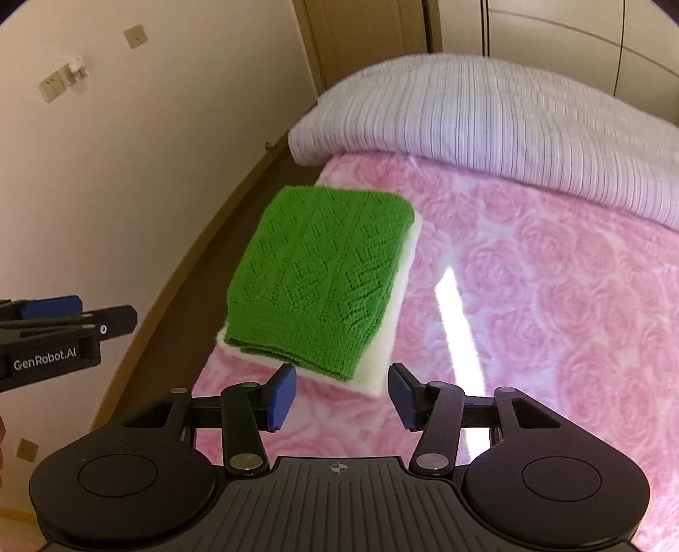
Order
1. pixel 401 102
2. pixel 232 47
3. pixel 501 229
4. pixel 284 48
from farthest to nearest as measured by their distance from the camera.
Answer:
pixel 284 48, pixel 232 47, pixel 401 102, pixel 501 229

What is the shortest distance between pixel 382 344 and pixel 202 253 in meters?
1.254

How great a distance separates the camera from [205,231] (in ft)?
4.560

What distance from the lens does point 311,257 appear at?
0.404m

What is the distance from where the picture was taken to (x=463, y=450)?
30.8 centimetres

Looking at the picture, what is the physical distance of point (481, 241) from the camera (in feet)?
1.618

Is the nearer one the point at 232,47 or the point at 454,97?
the point at 454,97

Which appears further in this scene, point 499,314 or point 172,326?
point 172,326

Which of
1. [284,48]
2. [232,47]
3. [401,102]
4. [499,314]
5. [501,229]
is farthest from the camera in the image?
[284,48]

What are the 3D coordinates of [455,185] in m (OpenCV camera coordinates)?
(0.235, -0.217, 0.578)

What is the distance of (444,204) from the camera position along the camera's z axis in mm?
553

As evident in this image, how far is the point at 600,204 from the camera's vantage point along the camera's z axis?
1.593ft

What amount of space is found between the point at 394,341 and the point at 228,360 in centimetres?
24.2

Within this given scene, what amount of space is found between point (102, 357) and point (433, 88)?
1393mm

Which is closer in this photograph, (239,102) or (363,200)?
(363,200)

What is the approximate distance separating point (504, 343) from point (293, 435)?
306 millimetres

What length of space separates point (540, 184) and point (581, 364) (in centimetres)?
38.0

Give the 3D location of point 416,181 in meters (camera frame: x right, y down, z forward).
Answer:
(0.159, -0.228, 0.599)

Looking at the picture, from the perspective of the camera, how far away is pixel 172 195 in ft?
3.799

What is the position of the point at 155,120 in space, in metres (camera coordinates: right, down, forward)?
(-0.704, -0.674, 0.948)

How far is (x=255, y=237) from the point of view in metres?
0.440

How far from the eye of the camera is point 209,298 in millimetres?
1261

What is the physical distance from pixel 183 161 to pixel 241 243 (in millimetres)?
468
